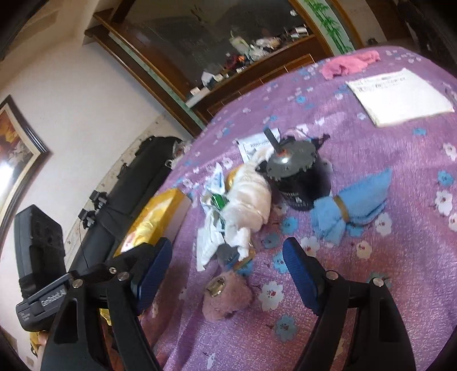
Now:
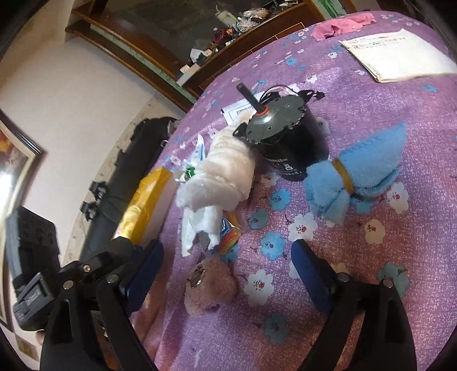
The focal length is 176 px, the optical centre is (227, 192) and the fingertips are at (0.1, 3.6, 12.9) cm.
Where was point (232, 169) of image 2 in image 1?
[257, 199]
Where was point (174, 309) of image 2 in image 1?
[191, 316]
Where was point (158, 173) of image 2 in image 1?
[171, 193]
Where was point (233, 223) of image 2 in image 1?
[251, 243]
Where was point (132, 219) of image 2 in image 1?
[146, 233]
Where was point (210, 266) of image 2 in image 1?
[230, 278]
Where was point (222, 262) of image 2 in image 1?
[239, 275]
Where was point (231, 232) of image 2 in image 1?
[250, 250]
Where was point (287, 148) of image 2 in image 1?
[298, 184]
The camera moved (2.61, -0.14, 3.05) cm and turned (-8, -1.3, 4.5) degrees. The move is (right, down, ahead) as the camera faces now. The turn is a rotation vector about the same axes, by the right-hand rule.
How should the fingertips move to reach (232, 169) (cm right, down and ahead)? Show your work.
Same point in image 1: (257, 199)
Lens distortion: small
With the camera's turn undone = (257, 199) rotated by (8, 1.3, -4.5) degrees = (261, 172)
Parallax in x = 261 - 232 = 29 px
Pixels from centre = 261 - 227 = 34 px
Depth = (focal length * move right - pixels from centre * move ahead) / parallax = (176 * 2.61 - 34 * 3.05) / 29 = (459.36 - 103.7) / 29 = 355.66 / 29 = 12.3 cm
Right of the camera = (x - centre x) * depth / focal length = (232 - 227) * 12.3 / 176 = 0.3 cm
Down from the camera = (y - centre y) * depth / focal length = (169 - 192) * 12.3 / 176 = -1.6 cm
From the fingertips = (right, down, depth) - fingertips = (0.3, -1.6, 12.3) - (0.1, 3.6, 12.9) = (0.2, -5.2, -0.6) cm
Is that point where the fingertips would close? no
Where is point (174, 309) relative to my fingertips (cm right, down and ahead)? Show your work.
Same point in image 1: (191, 316)
Lens distortion: too large to triangulate
Depth: about 16.0 cm
Right of the camera: about -6.0 cm
Down from the camera: about 13.2 cm
From the fingertips = (right, down, depth) - fingertips = (-6.0, 13.2, 16.0) - (0.1, 3.6, 12.9) = (-6.1, 9.6, 3.1) cm
Is that point where the fingertips would close? no
